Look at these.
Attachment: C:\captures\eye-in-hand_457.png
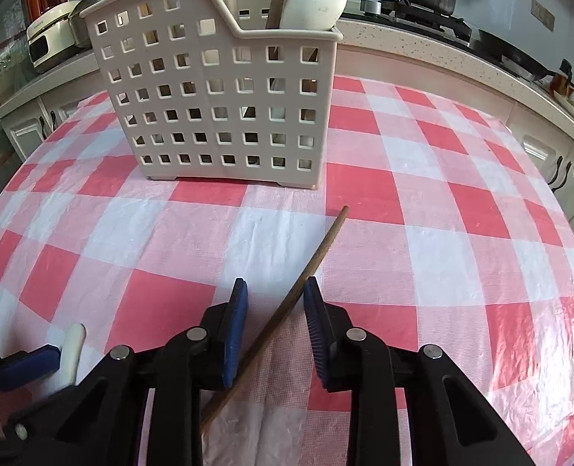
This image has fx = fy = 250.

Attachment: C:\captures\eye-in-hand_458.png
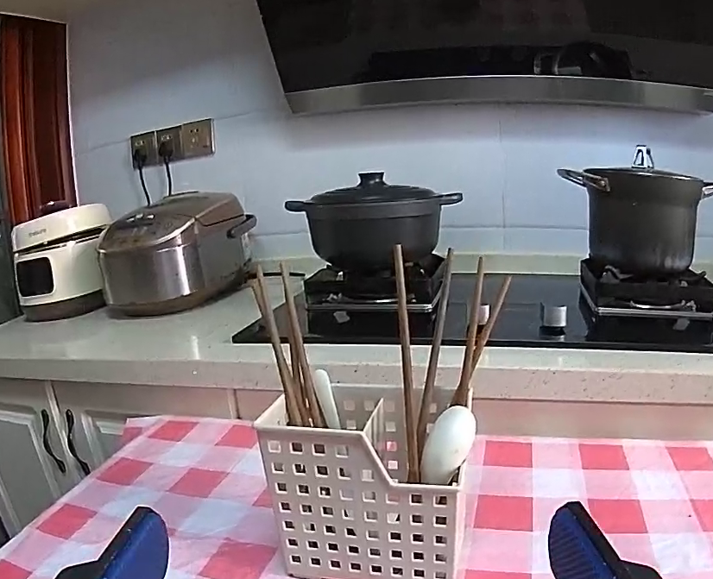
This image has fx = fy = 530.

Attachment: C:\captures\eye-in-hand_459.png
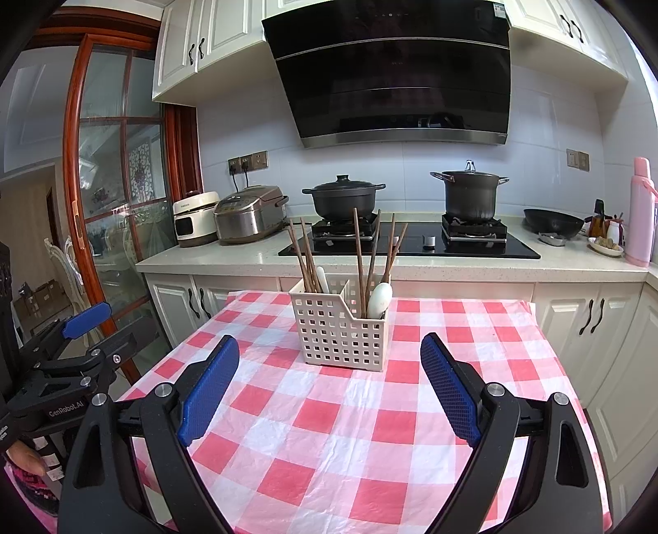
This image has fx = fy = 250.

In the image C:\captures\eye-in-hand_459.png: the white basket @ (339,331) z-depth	38.3 cm
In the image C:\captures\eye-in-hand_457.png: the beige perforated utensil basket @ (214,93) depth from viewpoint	12.0 cm
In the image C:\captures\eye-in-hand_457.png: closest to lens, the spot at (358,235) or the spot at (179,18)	the spot at (179,18)
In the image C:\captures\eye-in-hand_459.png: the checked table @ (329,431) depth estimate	29.3 cm
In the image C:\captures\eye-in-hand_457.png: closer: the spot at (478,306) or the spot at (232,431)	the spot at (232,431)
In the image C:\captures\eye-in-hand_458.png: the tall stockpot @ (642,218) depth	71.4 cm
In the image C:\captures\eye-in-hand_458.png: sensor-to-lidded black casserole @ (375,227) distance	82.0 cm
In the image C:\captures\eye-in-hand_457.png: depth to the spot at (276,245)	14.8 cm
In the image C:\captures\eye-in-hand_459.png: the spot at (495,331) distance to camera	43.8 cm
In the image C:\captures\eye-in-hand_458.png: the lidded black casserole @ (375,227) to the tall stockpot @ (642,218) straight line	41.1 cm
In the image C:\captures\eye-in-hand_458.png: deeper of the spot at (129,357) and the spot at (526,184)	the spot at (526,184)
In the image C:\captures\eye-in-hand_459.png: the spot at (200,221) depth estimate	103.2 cm
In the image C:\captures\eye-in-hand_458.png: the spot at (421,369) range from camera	59.9 cm
